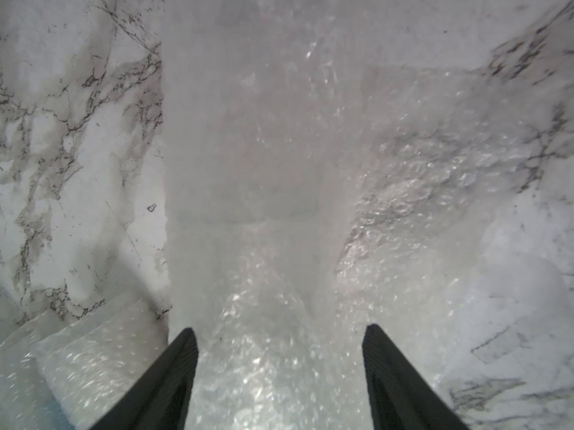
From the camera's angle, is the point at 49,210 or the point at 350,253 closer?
the point at 350,253

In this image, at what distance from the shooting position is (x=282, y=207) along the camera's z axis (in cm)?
15.4

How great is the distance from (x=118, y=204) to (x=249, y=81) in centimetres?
14.4

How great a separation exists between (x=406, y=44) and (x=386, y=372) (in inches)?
5.30

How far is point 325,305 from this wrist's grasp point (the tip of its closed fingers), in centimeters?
7.5

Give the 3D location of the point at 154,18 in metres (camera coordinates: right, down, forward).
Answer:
(-0.085, -0.117, 0.146)

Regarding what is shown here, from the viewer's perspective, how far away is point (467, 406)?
6.38 inches

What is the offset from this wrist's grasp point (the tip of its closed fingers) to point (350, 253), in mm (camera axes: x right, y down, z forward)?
(44, -26, 58)

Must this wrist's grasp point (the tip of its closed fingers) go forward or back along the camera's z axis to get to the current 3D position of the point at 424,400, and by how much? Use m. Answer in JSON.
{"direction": "back", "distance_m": 0.031}

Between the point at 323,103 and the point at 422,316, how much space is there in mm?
133

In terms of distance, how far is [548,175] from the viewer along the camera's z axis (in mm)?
122

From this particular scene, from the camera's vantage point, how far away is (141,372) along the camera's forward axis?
0.171 meters

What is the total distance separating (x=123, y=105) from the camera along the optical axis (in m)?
0.167

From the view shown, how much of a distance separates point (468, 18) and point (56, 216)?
32.6cm

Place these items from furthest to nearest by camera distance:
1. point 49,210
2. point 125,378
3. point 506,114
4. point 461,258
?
point 49,210 > point 125,378 > point 461,258 > point 506,114

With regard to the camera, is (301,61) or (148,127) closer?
(301,61)

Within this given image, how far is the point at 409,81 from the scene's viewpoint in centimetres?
12.4

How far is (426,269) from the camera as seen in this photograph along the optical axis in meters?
0.146

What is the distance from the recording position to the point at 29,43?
173 mm

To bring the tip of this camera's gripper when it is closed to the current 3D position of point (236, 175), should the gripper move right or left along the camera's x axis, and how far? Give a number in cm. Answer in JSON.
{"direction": "left", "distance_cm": 2.9}

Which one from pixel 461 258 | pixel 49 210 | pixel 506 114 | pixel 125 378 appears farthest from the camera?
pixel 49 210

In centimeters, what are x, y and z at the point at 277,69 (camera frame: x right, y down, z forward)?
(-0.6, -7.8, 13.6)

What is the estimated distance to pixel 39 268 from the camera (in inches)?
9.36

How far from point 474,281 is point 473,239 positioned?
0.023m

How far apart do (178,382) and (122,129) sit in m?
0.170

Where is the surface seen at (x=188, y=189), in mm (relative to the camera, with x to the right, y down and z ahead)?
(-72, -18, 170)

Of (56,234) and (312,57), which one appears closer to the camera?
(312,57)
